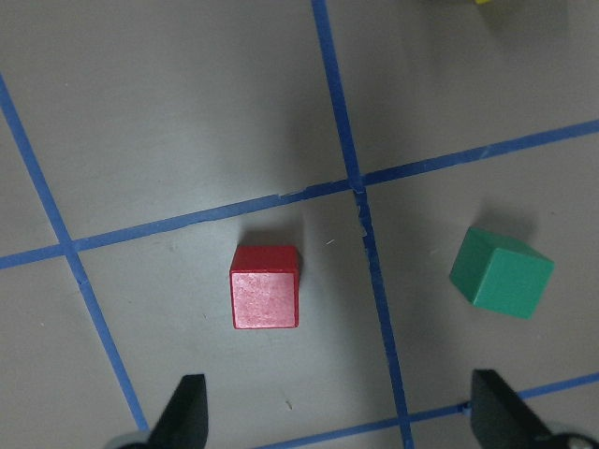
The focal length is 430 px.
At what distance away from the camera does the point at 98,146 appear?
0.33 meters

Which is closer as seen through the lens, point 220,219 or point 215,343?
point 220,219

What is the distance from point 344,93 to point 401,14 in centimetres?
6.6

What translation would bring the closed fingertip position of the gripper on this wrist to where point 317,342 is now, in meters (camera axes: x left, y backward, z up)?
(-0.002, -0.225, -0.046)

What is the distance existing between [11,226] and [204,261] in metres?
0.15

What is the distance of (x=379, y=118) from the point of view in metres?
0.33

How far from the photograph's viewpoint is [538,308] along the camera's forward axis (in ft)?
1.26

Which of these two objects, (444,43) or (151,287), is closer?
(444,43)

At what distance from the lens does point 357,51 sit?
31.3cm

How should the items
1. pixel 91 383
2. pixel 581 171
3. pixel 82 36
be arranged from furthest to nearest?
pixel 91 383 → pixel 581 171 → pixel 82 36

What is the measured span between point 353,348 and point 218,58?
0.27 m

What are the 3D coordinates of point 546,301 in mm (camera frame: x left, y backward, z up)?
(-215, -381, -66)

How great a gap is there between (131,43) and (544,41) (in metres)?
0.30

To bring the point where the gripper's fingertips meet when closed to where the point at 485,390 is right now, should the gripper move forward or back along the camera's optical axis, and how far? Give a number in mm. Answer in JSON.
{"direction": "back", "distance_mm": 27}

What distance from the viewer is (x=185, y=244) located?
1.157ft

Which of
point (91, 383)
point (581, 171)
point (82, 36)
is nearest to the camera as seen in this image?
point (82, 36)

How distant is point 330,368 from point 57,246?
0.832ft

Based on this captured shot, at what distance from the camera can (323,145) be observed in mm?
332

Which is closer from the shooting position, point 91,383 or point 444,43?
point 444,43

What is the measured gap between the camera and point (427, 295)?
37.4cm

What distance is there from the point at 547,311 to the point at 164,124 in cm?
35.9

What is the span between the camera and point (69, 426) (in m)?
0.40

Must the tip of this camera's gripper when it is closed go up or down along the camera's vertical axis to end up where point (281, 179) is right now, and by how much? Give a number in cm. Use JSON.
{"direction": "up", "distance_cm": 9.4}

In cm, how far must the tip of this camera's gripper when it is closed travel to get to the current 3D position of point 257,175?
20.8

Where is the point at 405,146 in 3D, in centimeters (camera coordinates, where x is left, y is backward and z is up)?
(-8.0, -33.5, 6.2)

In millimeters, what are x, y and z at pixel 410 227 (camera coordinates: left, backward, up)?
(-89, -355, -1)

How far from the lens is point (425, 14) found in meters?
0.31
